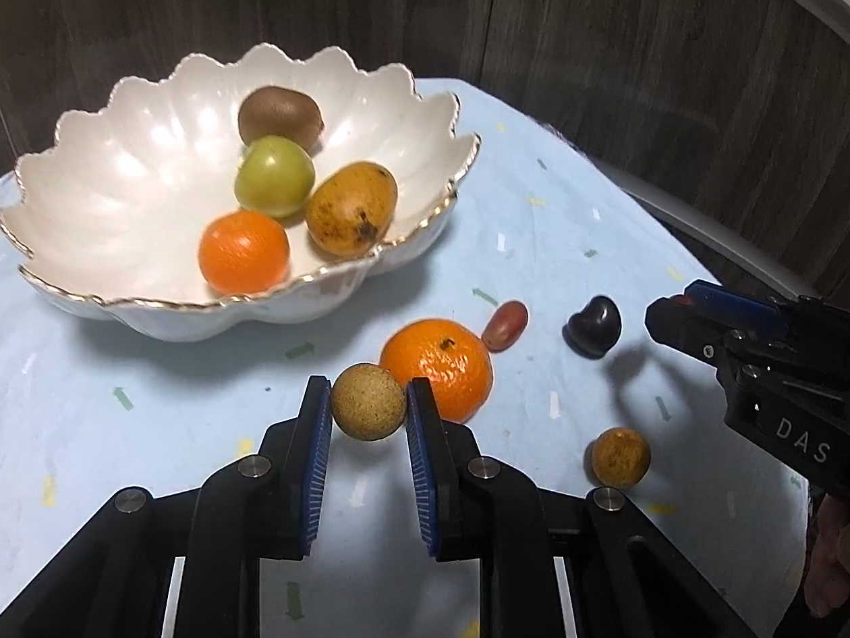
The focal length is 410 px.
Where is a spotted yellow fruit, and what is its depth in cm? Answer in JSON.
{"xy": [351, 210], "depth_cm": 20.0}
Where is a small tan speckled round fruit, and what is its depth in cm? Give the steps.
Location: (369, 401)
Opposite edges: (369, 363), (369, 441)
Size in the image = 441 - 363 = 78 px
Physical size ≈ 2.2 cm
Distance from the camera = focal length × physical size / size in the image = 410 × 2.2 / 78 = 11.6 cm
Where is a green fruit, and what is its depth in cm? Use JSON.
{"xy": [274, 175], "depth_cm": 21.7}
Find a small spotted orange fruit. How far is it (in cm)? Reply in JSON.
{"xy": [620, 456], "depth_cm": 13.4}
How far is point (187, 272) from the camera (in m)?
0.213
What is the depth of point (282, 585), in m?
0.118
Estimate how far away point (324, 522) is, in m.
0.136
